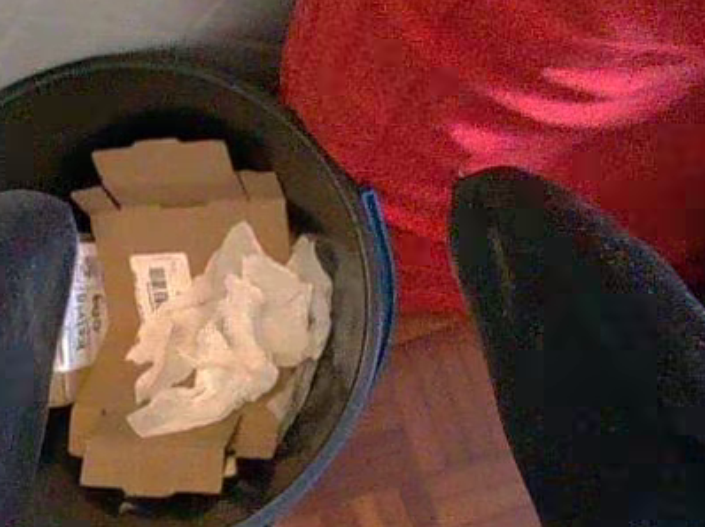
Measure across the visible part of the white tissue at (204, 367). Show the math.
Physical size: about 17.9 cm
Endpoints: (140, 436), (314, 251)
Size in the image = sqrt((314 - 140)^2 + (436 - 251)^2) = 254 px
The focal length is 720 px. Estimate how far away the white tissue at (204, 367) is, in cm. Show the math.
Depth = focal length * physical size / size in the image = 720 * 17.9 / 254 = 50.7 cm
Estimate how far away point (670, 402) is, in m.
0.060
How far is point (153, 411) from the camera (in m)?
0.505
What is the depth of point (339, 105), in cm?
35.7
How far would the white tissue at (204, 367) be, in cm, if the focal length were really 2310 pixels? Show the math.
Depth = focal length * physical size / size in the image = 2310 * 17.9 / 254 = 162.8 cm
